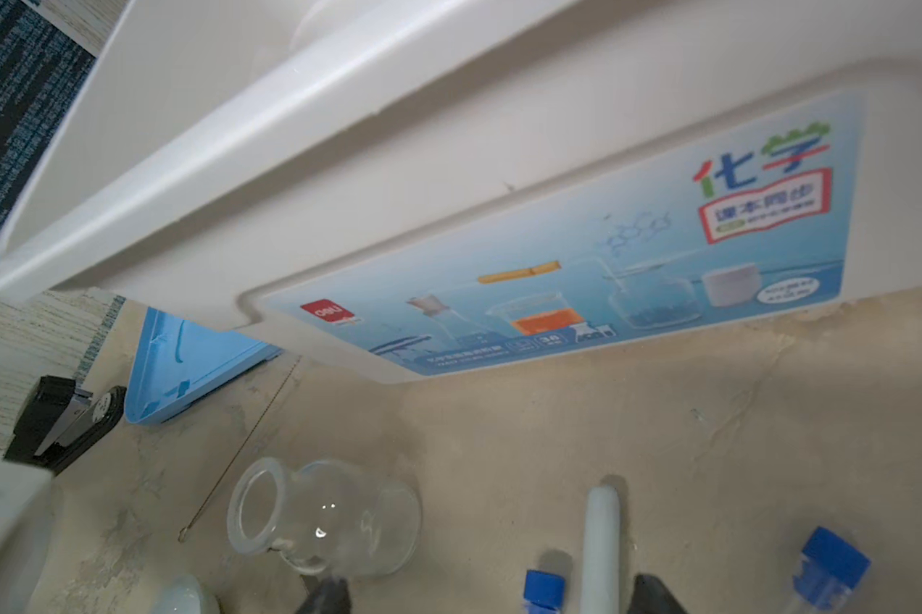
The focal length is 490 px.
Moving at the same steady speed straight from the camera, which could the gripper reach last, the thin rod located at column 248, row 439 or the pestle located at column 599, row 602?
the thin rod

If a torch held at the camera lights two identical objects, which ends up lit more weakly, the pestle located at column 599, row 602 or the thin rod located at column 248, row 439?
the thin rod

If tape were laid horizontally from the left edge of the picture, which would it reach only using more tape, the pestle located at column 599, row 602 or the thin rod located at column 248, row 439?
the pestle

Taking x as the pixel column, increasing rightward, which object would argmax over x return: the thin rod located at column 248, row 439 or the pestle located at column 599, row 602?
the pestle

